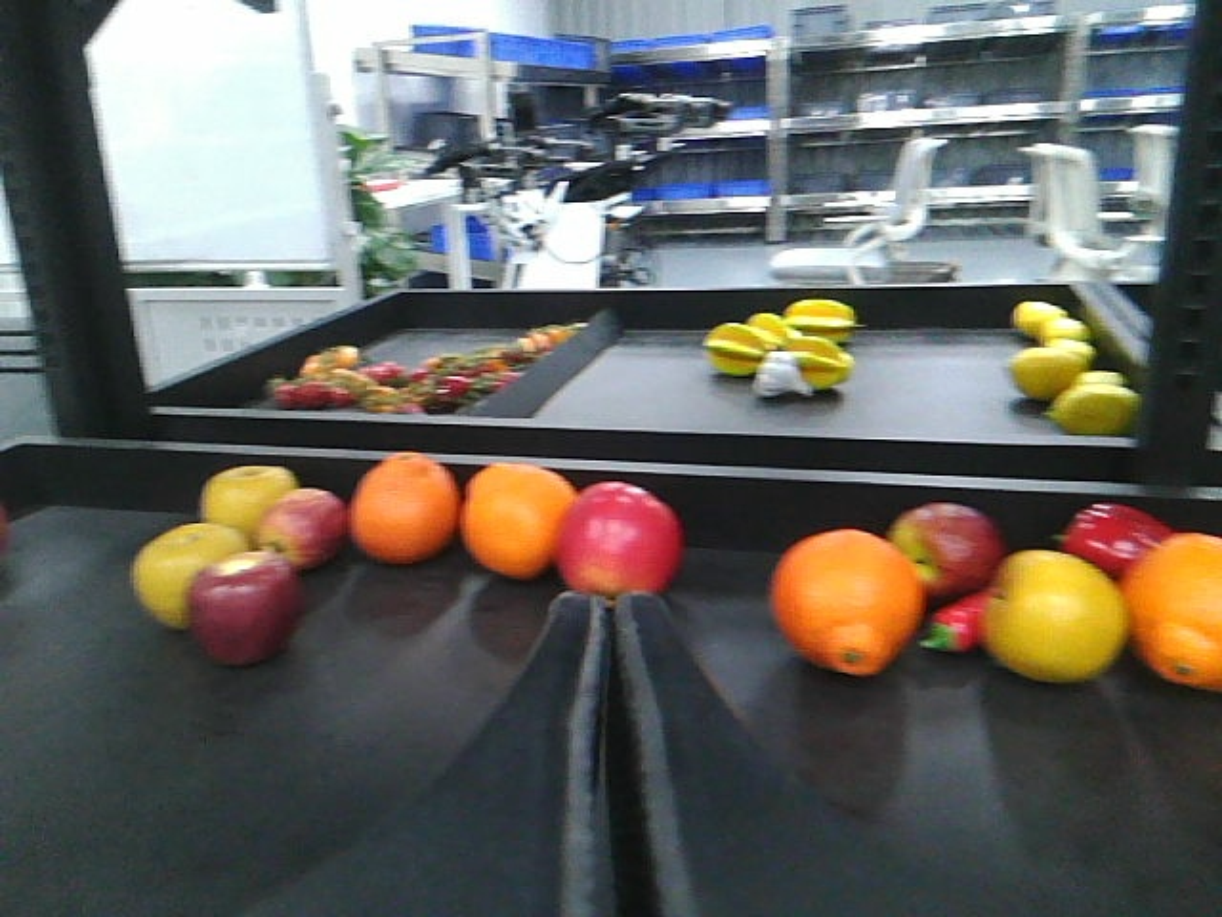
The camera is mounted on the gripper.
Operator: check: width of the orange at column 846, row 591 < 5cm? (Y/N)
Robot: N
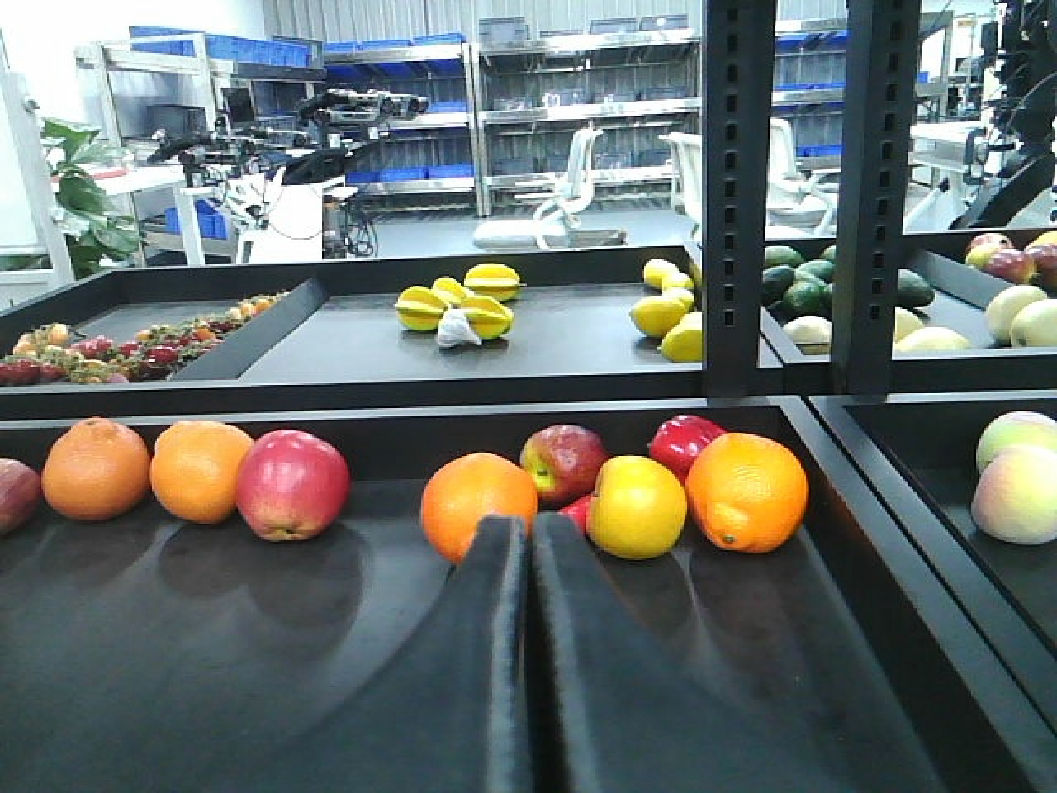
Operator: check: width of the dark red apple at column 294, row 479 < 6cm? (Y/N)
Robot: N
